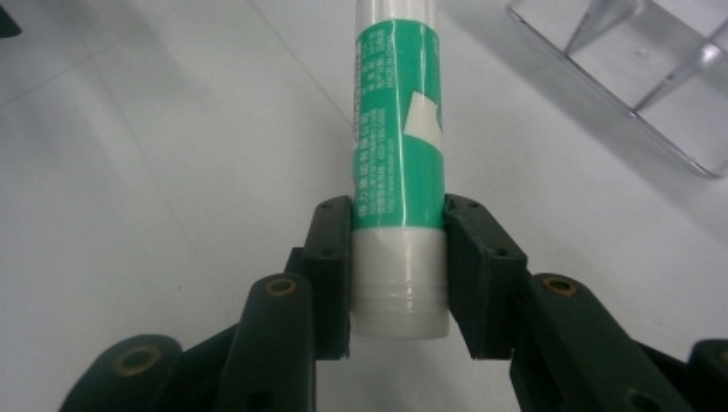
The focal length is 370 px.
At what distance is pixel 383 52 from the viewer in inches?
3.32

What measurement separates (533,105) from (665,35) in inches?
3.00

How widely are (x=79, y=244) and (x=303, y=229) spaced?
104 millimetres

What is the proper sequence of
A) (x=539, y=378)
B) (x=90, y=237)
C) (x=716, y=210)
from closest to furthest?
(x=539, y=378), (x=716, y=210), (x=90, y=237)

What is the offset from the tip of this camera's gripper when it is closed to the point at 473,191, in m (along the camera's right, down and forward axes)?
(0.039, -0.013, 0.050)

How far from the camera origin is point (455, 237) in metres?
0.078

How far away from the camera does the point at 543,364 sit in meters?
0.060

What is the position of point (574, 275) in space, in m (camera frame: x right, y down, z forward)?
(0.083, 0.028, 0.146)

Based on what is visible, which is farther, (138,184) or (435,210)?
(138,184)

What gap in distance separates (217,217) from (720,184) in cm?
21.5

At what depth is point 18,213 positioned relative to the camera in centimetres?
17.8

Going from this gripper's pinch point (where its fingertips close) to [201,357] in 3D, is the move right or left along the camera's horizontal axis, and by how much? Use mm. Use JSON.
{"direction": "left", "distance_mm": 35}

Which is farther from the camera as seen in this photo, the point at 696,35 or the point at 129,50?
the point at 129,50

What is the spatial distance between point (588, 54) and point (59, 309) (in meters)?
0.269

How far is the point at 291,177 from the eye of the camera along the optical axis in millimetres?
173

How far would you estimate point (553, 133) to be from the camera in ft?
0.551

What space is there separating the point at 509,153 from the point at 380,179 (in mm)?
109

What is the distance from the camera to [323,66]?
0.193 metres

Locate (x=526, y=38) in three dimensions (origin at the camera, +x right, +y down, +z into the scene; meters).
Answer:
(0.082, -0.084, 0.187)

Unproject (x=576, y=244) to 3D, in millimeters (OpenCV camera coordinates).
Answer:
(86, 16, 150)

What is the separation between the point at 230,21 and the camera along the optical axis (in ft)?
0.686

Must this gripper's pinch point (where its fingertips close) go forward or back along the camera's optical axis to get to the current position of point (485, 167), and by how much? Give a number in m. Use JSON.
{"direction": "forward", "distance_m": 0.053}

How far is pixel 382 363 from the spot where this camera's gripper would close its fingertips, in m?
0.062

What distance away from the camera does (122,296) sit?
0.160 metres

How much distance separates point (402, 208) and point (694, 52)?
0.628 feet

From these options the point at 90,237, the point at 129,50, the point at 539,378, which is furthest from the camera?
the point at 129,50

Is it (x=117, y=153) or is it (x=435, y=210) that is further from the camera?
(x=117, y=153)
